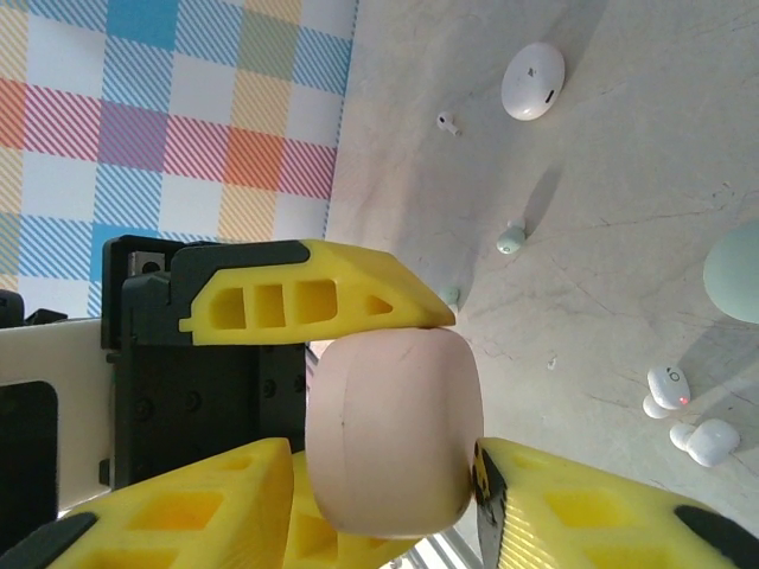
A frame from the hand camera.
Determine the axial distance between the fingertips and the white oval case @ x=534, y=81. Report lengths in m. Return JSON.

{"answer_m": 0.263}

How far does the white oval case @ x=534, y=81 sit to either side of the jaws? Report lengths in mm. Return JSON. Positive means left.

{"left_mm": -102}

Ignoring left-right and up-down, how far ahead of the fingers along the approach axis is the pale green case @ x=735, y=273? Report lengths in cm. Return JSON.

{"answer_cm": 9.7}

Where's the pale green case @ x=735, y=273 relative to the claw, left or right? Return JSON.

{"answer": "right"}

